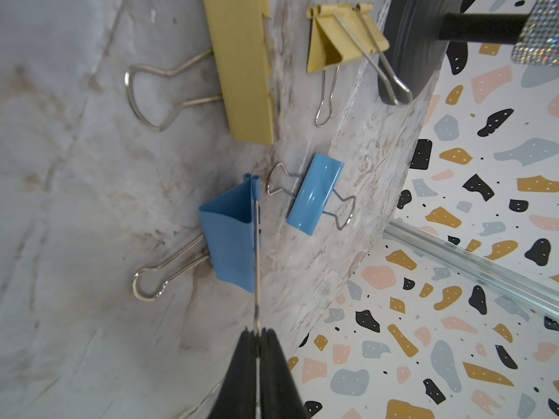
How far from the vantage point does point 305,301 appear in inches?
11.42

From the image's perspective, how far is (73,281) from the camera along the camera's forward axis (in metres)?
0.08

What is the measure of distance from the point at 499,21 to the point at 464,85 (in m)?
0.22

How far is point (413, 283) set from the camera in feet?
1.60

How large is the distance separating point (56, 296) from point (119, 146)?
5.4cm

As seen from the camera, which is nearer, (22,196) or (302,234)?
(22,196)

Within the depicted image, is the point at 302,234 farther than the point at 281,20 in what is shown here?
Yes

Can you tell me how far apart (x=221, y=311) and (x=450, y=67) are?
0.42 m

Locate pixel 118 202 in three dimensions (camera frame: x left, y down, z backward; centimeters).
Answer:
(5.8, -0.2, -7.9)

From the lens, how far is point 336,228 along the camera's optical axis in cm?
26.8

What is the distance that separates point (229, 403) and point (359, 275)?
1.591 feet

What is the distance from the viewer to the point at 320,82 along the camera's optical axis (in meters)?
0.14

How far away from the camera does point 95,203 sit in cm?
7.4

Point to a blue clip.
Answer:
(230, 239)

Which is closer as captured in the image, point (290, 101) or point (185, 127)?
point (185, 127)

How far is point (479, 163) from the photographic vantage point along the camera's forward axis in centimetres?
39.6

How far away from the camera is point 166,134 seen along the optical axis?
8.3 centimetres

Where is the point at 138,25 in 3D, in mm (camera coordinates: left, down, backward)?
(41, -50, -65)
